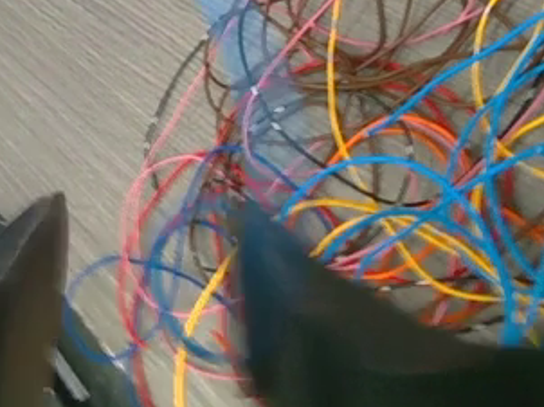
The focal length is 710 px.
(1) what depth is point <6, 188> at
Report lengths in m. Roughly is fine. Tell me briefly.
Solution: In this image, the depth of point <6, 188> is roughly 0.40 meters.
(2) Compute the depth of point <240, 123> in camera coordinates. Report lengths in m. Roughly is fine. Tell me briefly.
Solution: Point <240, 123> has a depth from the camera of 0.31 meters.
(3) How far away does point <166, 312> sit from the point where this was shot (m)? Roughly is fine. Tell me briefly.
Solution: Point <166, 312> sits 0.32 meters from the camera.
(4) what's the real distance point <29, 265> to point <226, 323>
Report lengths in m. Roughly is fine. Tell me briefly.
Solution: Between point <29, 265> and point <226, 323>, the distance is 0.03 meters.
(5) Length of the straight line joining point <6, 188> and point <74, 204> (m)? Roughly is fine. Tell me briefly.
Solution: The vector from point <6, 188> to point <74, 204> has a length of 0.06 meters.
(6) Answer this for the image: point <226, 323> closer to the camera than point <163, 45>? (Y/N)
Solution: Y
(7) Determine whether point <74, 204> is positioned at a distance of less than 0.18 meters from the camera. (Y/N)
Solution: N
